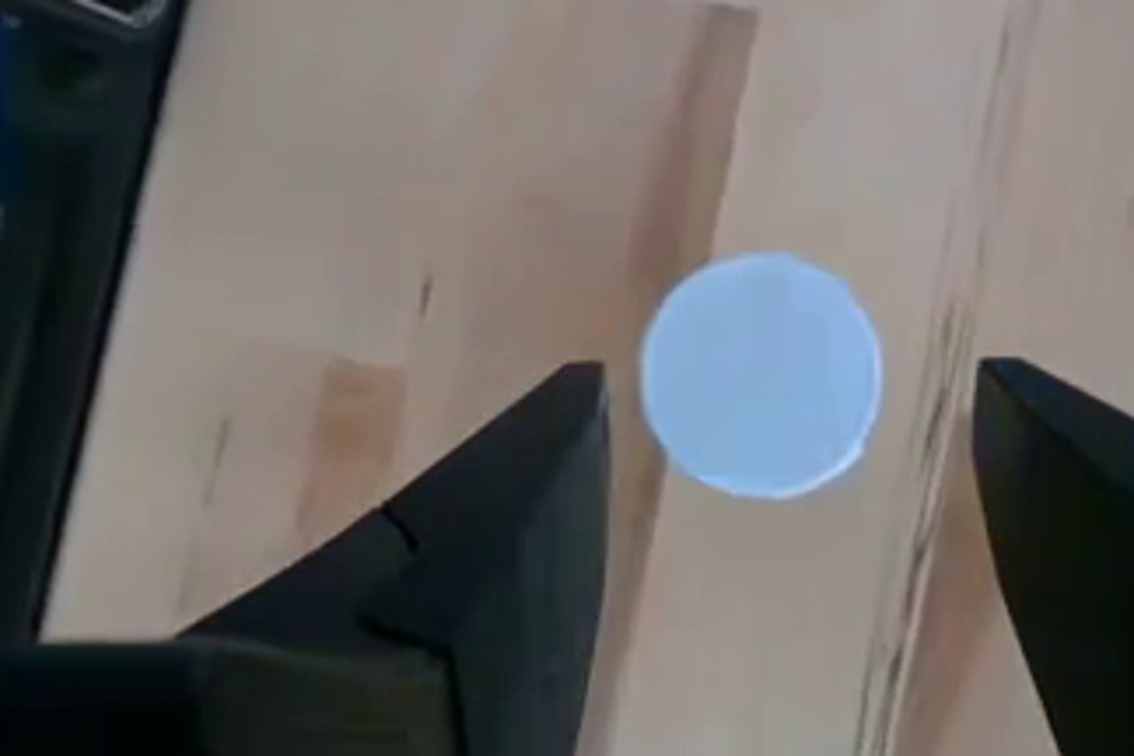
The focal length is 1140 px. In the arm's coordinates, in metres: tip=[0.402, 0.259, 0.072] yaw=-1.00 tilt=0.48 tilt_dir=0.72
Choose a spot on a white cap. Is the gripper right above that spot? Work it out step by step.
White cap: at (761, 351)
Where the gripper would land: (810, 398)
Offset right in the image ≈ -0.005 m
Offset up in the image ≈ 0.005 m
Image right, in the arm's axes = (cos(yaw), sin(yaw)) = (cos(-1.00), sin(-1.00)) = (0.540, -0.841)
Image up, in the arm's axes = (-sin(yaw), cos(yaw)) = (0.841, 0.540)
Move = offset right · image right + offset up · image up = -0.005 · (0.540, -0.841) + 0.005 · (0.841, 0.540) = (0.002, 0.007) m
Target = tip + move = (0.402, 0.259) + (0.002, 0.007) = (0.404, 0.266) m
Distance to move = √(0.002² + 0.007²) = 0.007 m
Lined up (within 0.02 m)? 0.007 < 0.02, so yes
